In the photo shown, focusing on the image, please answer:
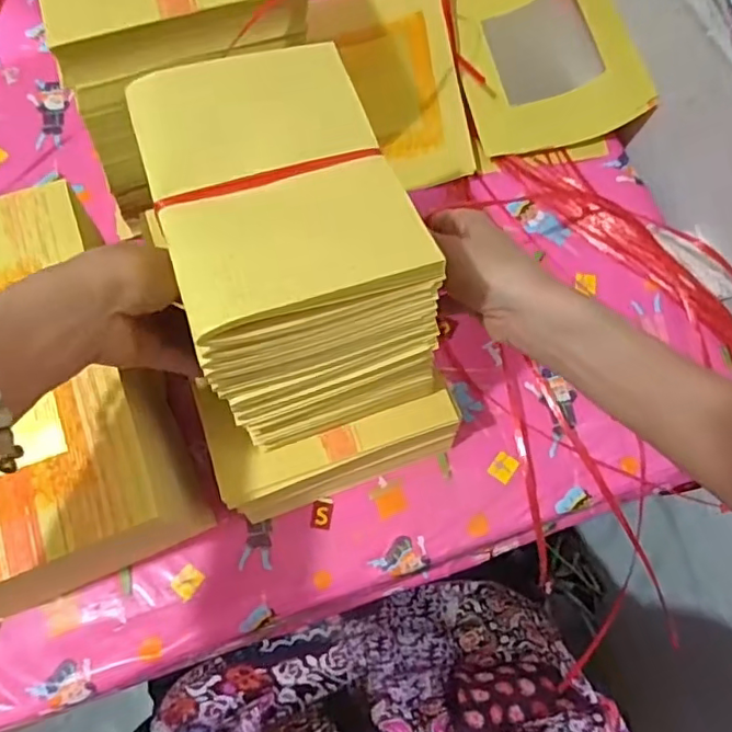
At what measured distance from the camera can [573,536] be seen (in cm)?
102.4

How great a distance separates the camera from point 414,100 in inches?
22.85

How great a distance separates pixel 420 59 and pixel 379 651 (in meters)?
0.551

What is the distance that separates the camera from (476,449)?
0.485 m

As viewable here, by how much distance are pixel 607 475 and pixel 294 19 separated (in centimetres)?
39.4

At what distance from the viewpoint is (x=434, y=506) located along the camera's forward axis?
1.556ft

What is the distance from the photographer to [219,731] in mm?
569

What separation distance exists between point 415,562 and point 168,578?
0.181 metres

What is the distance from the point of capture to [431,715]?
0.458 metres

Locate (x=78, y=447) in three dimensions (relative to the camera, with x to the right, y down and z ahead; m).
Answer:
(-0.163, 0.046, 0.356)

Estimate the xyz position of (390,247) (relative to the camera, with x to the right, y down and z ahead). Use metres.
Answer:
(0.011, -0.055, 0.286)

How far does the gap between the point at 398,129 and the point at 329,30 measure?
125 millimetres

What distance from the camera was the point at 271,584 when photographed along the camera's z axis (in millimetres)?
454

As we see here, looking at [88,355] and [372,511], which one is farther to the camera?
[372,511]

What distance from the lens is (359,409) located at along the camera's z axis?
39.4 cm

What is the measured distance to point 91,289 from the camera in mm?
297

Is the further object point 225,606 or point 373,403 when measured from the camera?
point 225,606

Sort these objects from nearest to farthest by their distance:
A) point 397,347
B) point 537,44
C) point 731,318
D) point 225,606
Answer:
point 397,347, point 225,606, point 731,318, point 537,44

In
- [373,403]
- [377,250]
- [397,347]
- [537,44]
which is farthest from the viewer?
[537,44]

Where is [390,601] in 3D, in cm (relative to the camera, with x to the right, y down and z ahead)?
(2.4, 22.7, 61.0)

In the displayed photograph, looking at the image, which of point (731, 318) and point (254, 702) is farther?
point (254, 702)

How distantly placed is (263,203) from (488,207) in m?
0.301

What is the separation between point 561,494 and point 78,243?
1.253 ft
